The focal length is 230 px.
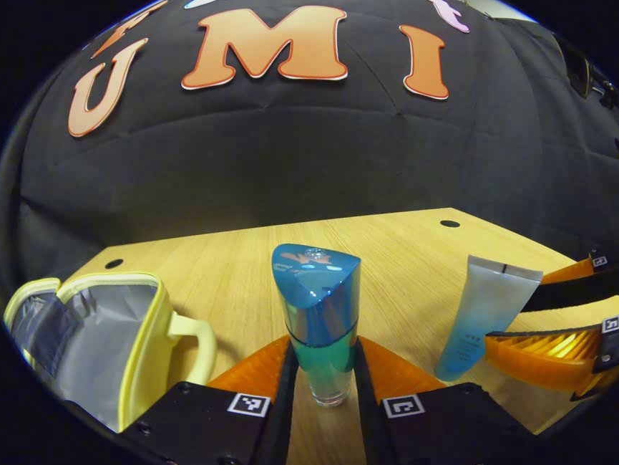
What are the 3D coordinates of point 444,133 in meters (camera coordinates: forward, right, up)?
(0.538, 0.392, 0.340)

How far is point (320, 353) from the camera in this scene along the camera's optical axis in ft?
0.305

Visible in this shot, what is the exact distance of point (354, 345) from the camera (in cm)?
10.8

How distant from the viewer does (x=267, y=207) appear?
573 millimetres

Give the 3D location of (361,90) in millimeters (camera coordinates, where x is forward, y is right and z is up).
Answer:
(453, 117, 398)

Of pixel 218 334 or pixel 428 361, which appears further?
pixel 218 334

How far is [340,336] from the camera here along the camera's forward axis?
0.297ft

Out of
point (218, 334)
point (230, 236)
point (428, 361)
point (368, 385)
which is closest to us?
point (368, 385)

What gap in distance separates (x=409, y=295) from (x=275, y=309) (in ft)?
0.613

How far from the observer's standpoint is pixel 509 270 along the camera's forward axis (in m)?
0.088

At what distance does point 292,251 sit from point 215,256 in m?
0.403

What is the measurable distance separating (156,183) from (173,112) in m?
0.204

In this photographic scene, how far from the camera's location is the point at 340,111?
1.566 feet

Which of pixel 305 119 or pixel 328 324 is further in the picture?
pixel 305 119

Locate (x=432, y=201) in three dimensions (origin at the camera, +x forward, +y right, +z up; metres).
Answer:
(0.643, 0.385, 0.113)

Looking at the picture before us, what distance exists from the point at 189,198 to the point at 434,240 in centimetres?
59.5

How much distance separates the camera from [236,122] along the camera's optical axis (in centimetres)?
45.0

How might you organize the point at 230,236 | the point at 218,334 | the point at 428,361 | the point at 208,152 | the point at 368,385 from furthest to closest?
1. the point at 230,236
2. the point at 208,152
3. the point at 218,334
4. the point at 428,361
5. the point at 368,385

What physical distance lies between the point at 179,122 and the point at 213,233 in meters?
0.341

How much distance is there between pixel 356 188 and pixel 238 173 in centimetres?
30.5

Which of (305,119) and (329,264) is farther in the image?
(305,119)

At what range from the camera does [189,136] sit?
0.440 metres

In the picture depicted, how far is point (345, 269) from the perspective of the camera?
0.087 m
